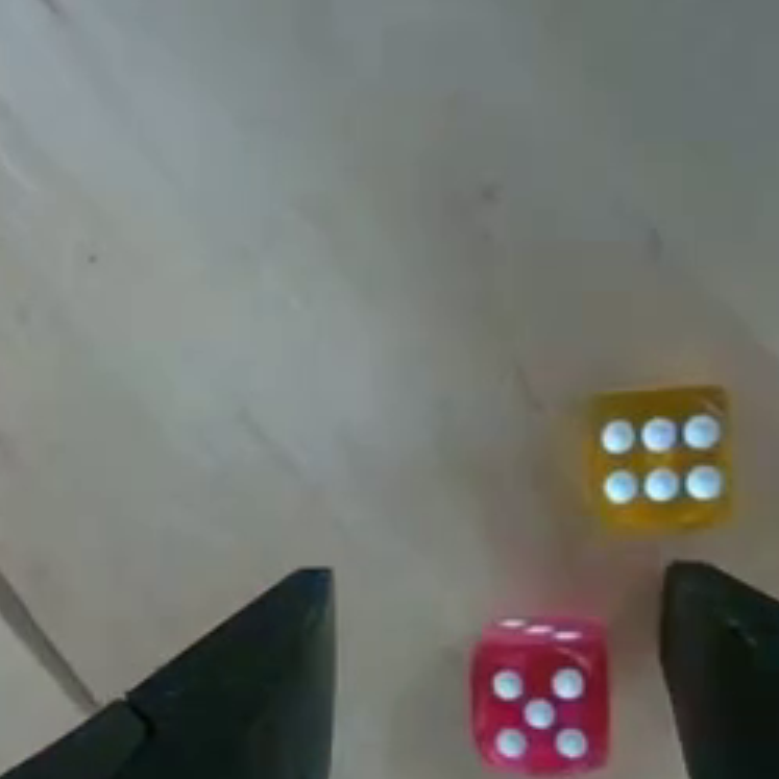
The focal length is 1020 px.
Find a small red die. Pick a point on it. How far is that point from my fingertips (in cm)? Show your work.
Where the fingertips would meet: at (527, 620), depth ≈ 10.9 cm
Small red die: at (542, 702), depth ≈ 10.2 cm
Forward = object depth − fingertip depth = 10.2 − 10.9 = -0.7 cm
Right of the fingertips ≈ 0.1 cm
Down from the fingertips ≈ 0.7 cm
Straight-line distance = √(forward² + right² + down²) = √((-0.7)² + 0.1² + 0.7²) = 1.0 cm
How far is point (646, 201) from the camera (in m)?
0.11
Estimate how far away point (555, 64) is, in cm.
10.9
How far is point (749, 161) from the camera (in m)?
0.11
